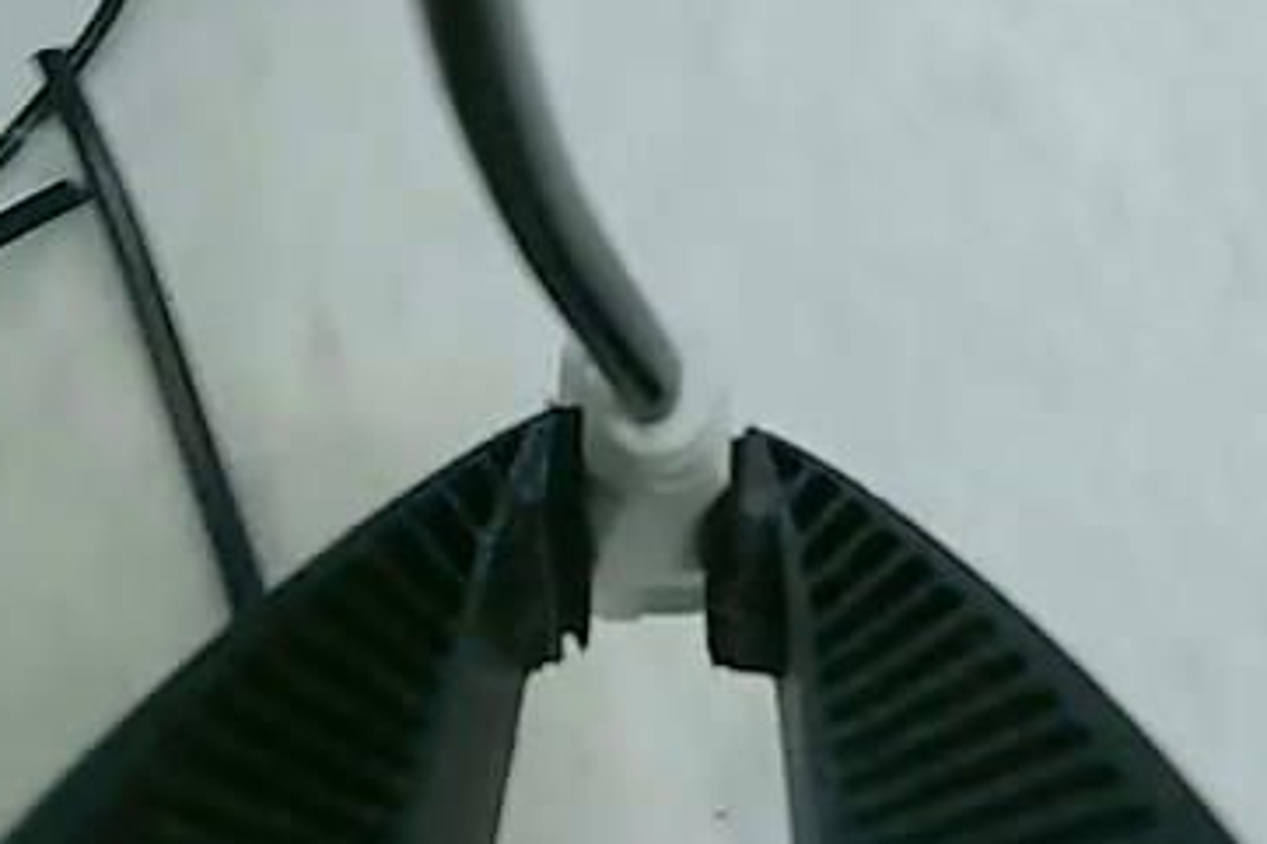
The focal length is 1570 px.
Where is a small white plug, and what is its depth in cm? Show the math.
Pixel: (656, 471)
Endpoints: (591, 484), (729, 461)
Size in pixels = √((729 − 591)² + (484 − 461)²) = 140 px
Actual size ≈ 1.2 cm
Depth = focal length × actual size / size in pixels = 1570 × 1.2 / 140 = 13.5 cm
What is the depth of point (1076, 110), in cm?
23.9
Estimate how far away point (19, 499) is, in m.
0.23
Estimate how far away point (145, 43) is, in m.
0.27
